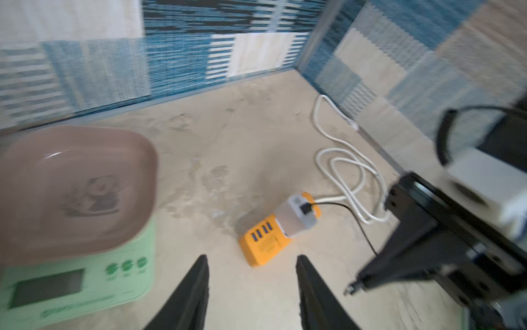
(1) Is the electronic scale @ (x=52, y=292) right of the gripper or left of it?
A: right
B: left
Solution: B
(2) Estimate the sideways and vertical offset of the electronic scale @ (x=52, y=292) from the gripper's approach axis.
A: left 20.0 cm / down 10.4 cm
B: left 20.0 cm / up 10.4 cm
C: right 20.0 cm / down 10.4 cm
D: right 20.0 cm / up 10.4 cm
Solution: A
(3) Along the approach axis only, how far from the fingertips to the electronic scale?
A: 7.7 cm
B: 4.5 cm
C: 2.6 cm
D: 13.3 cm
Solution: B
